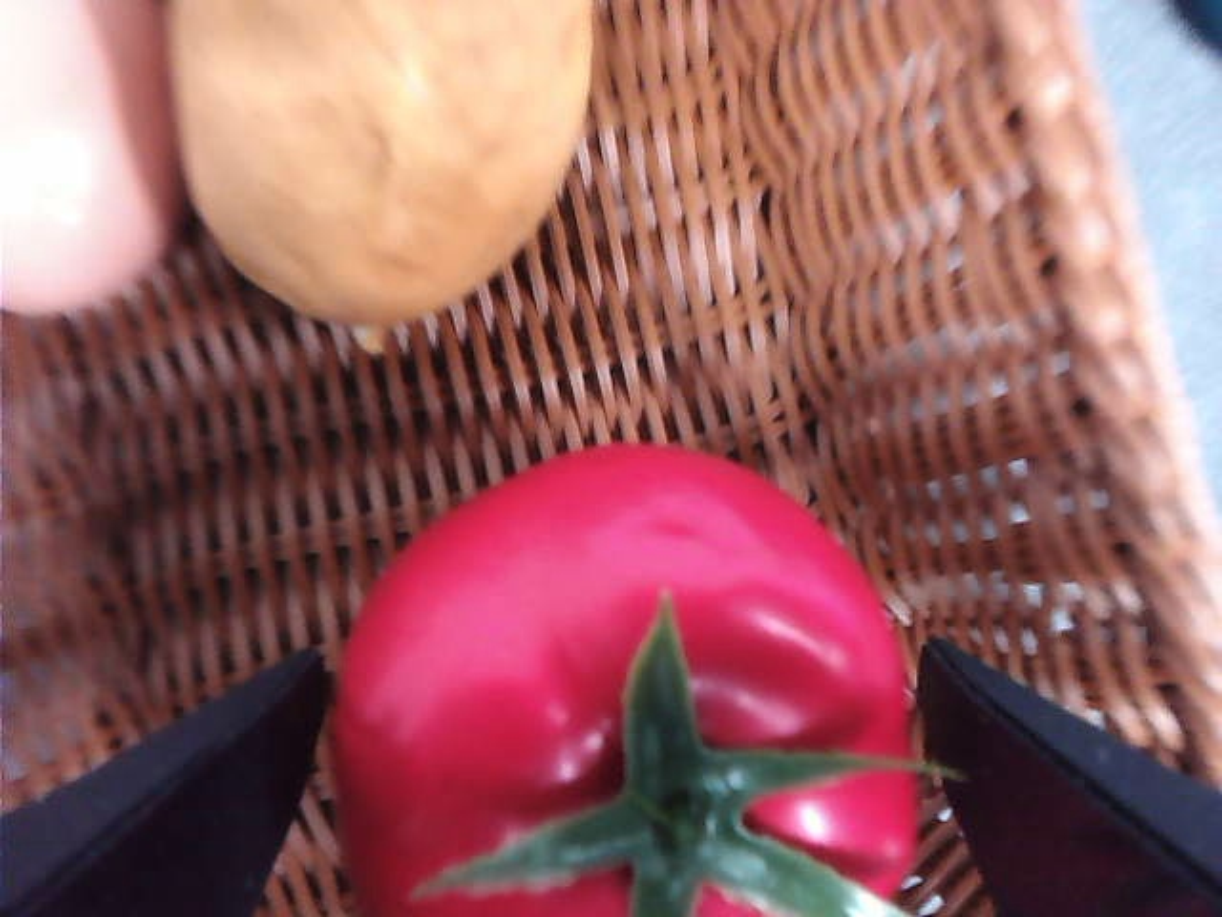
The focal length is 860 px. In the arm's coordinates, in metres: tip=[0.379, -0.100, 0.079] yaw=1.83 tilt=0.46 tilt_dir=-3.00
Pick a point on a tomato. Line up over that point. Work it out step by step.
Tomato: at (613, 690)
Where the gripper would land: (632, 668)
Gap right in the picture ≈ -0.004 m
Gap up in the picture ≈ 0.002 m
Picture right, in the arm's axes = (cos(yaw), sin(yaw)) = (cos(1.83), sin(1.83)) = (-0.256, 0.967)
Picture up, in the arm's axes = (-sin(yaw), cos(yaw)) = (-0.967, -0.256)
Move = gap right × picture right + gap up × picture up = -0.004 × (-0.256, 0.967) + 0.002 × (-0.967, -0.256) = (-0.001, -0.004) m
New position = tip + move = (0.379, -0.100) + (-0.001, -0.004) = (0.378, -0.104) m
Distance to move = √((-0.001)² + (-0.004)²) = 0.004 m
Already lined up (within 0.02 m)? 0.004 < 0.02, so yes
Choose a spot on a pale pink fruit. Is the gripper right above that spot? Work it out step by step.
Pale pink fruit: at (67, 155)
Where the gripper would land: (632, 668)
Gap right in the picture ≈ -0.081 m
Gap up in the picture ≈ 0.074 m
Picture right, in the arm's axes = (cos(yaw), sin(yaw)) = (cos(1.83), sin(1.83)) = (-0.256, 0.967)
Picture up, in the arm's axes = (-sin(yaw), cos(yaw)) = (-0.967, -0.256)
Move = gap right × picture right + gap up × picture up = -0.081 × (-0.256, 0.967) + 0.074 × (-0.967, -0.256) = (-0.051, -0.097) m
New position = tip + move = (0.379, -0.100) + (-0.051, -0.097) = (0.328, -0.197) m
Distance to move = √((-0.051)² + (-0.097)²) = 0.110 m
Lined up (within 0.02 m)? 0.110 ≥ 0.02, so no
